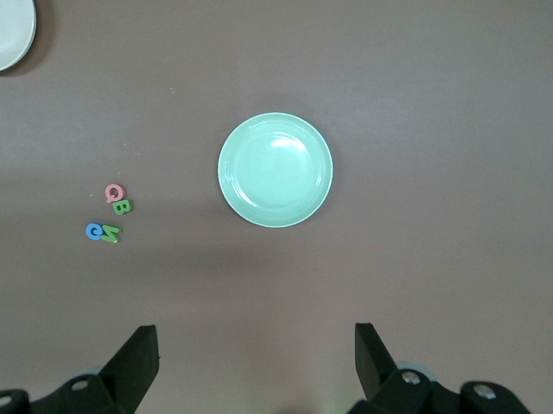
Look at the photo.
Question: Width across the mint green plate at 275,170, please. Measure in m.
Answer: 0.199

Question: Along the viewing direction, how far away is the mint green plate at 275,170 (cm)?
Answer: 59.9

